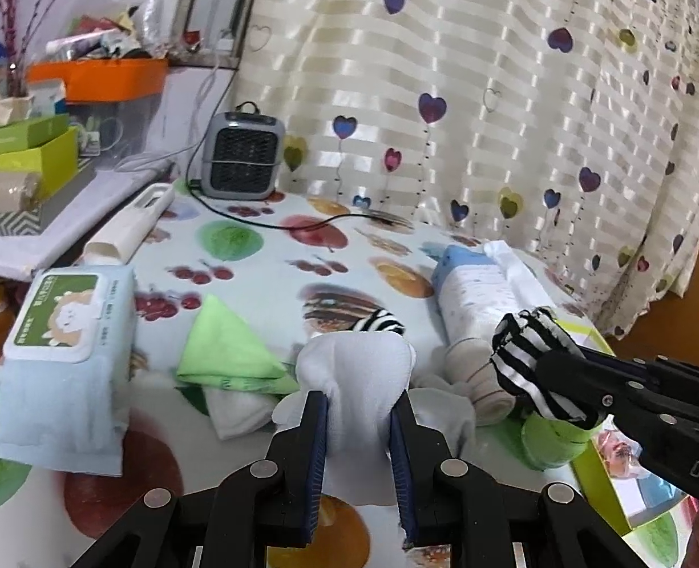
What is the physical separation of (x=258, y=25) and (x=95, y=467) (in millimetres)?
630

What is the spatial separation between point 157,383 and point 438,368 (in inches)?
9.59

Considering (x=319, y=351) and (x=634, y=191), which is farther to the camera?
(x=634, y=191)

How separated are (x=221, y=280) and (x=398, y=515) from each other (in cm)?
27.0

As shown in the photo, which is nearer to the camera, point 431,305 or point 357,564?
point 357,564

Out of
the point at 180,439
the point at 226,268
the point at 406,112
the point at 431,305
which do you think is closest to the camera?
the point at 180,439

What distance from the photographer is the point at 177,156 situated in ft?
2.056

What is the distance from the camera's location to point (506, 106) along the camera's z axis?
0.616m

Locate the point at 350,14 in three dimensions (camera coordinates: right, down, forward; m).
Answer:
(-0.001, -0.491, 0.501)

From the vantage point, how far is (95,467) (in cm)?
13.2

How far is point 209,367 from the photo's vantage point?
0.716 ft

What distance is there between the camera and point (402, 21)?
0.519m

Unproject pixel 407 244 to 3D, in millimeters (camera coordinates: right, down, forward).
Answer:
(89, -61, 536)

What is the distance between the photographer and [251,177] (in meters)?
0.498

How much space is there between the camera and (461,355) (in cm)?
28.5

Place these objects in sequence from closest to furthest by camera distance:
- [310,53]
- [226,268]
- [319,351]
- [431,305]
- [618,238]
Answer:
[319,351], [226,268], [431,305], [310,53], [618,238]

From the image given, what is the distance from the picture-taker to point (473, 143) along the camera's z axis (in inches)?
26.02

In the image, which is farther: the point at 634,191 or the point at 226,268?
the point at 634,191

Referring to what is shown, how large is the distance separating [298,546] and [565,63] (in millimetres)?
862

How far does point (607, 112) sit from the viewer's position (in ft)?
2.028

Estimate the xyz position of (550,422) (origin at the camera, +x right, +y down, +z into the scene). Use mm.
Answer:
(159, 107, 229)

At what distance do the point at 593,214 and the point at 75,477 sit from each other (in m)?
1.080

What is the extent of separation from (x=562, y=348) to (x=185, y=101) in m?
0.770
